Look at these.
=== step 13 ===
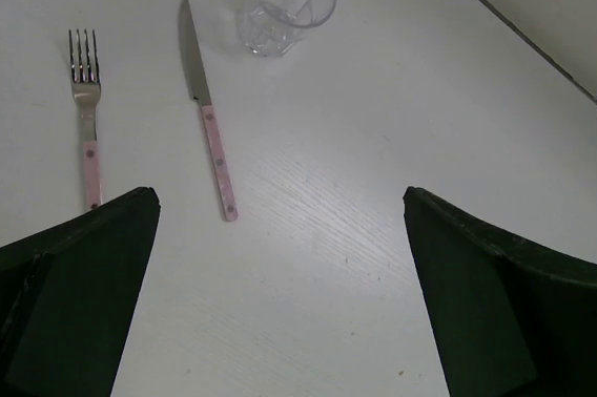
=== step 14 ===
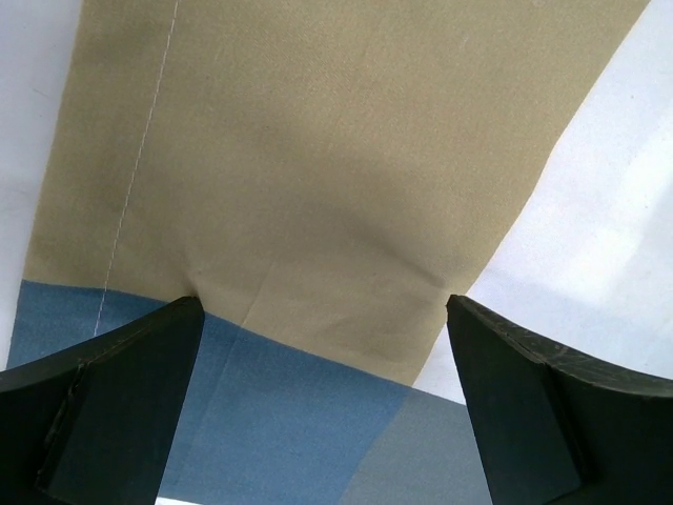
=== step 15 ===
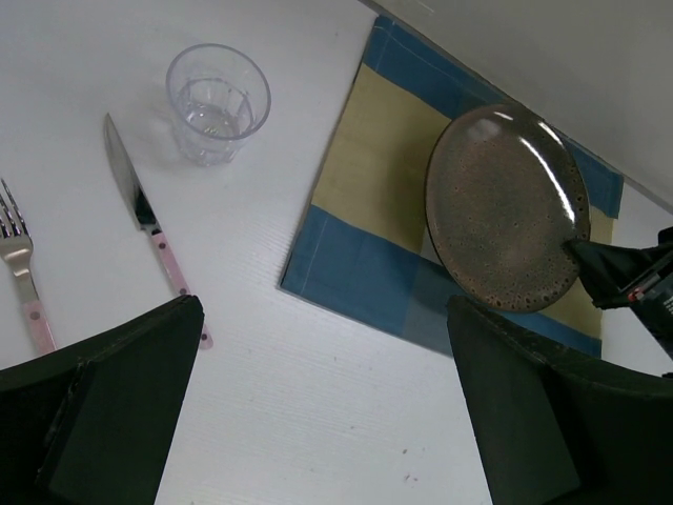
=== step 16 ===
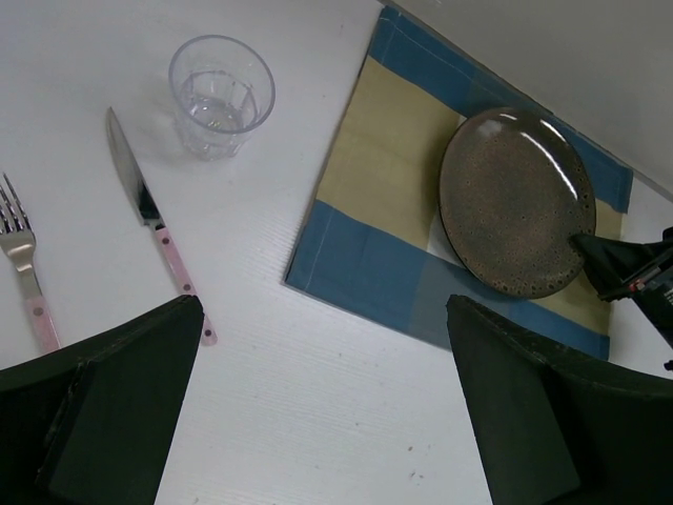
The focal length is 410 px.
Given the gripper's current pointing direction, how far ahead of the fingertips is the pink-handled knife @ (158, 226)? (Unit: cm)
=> 17.6 centimeters.
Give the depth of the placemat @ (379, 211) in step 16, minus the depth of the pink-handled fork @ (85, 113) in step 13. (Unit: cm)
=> 9.4 centimeters.
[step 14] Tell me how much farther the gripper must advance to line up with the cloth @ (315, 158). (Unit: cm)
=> 2.4 centimeters.
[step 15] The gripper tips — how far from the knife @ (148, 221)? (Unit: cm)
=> 28.7 centimeters.
